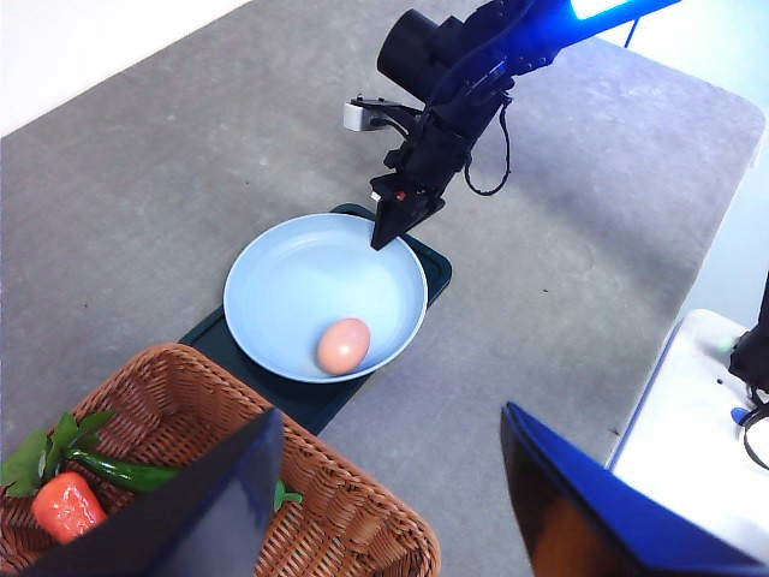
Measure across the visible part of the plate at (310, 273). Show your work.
Real size ≈ 20.5 cm
Edge pixels: (227, 322), (423, 273)
Apparent size = √((423 - 227)² + (322 - 273)²) = 202 px
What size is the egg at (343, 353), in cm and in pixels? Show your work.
Real size ≈ 5.2 cm
Edge pixels: (343, 319), (343, 373)
Apparent size = 373 - 319 = 54 px
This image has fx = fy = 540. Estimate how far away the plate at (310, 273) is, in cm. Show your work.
Distance = focal length · real size / apparent size = 540 · 20.5 / 202 = 54.8 cm
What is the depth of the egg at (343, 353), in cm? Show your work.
Distance = focal length · real size / apparent size = 540 · 5.2 / 54 = 52.0 cm
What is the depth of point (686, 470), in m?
0.498
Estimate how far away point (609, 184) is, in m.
0.727
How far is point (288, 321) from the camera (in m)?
0.563
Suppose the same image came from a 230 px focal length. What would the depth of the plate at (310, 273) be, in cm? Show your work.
Distance = focal length · real size / apparent size = 230 · 20.5 / 202 = 23.3 cm
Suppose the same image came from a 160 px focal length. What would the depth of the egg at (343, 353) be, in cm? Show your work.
Distance = focal length · real size / apparent size = 160 · 5.2 / 54 = 15.4 cm
